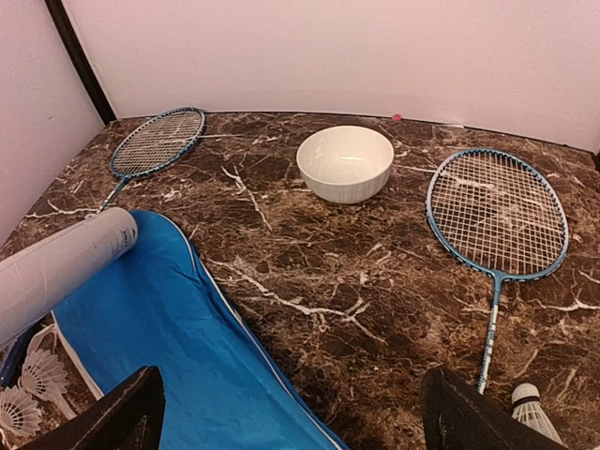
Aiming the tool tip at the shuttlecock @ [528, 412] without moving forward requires 19.9 cm to the right and 13.5 cm down.
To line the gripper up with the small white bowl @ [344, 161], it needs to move 6.9 cm to the right.
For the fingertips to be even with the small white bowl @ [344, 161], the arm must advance 35.5 cm.
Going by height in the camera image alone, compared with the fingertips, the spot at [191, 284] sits higher.
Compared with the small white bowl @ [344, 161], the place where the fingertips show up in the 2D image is lower.
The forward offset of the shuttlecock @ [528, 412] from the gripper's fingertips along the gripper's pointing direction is 4.0 cm.
